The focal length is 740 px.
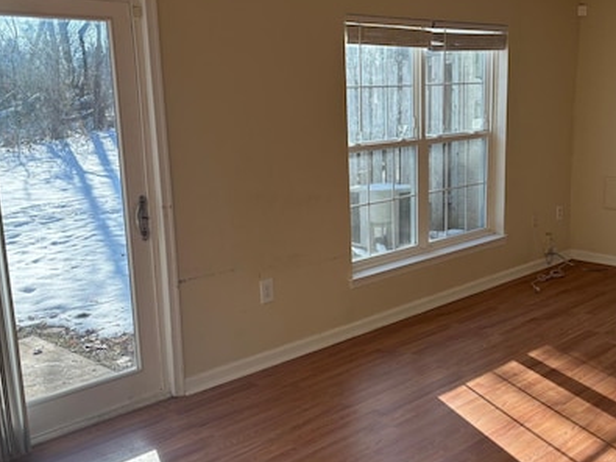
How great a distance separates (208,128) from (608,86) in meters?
3.67

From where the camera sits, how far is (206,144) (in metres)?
3.75

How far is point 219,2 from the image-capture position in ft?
12.2

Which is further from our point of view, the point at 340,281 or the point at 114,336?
the point at 340,281

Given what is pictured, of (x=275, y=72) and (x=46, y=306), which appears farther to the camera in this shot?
(x=275, y=72)

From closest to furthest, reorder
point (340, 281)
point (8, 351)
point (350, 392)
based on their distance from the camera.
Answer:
point (8, 351) → point (350, 392) → point (340, 281)

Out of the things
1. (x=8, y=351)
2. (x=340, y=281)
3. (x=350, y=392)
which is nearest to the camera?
(x=8, y=351)

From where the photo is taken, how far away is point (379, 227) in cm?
485

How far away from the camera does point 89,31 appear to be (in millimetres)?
3334

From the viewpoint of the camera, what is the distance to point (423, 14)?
4.68m

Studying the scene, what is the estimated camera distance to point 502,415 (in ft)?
11.0

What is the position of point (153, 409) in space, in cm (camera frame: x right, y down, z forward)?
(-74, 87, 365)

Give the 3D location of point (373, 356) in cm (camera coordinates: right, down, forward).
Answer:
(38, 72, 422)

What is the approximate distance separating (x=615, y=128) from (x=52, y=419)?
4.69m

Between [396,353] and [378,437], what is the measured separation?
3.46 feet

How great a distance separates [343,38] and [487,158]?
1.78 metres

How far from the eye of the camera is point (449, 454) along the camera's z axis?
3045mm

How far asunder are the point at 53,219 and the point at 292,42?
1.57m

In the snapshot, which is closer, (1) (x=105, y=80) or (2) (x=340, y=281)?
(1) (x=105, y=80)

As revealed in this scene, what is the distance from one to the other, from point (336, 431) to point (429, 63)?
8.72 ft

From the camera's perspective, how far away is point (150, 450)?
3.25 metres

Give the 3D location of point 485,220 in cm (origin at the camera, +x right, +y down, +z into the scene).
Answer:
(138, -8, 561)

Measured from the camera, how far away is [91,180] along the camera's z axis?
3.40 m
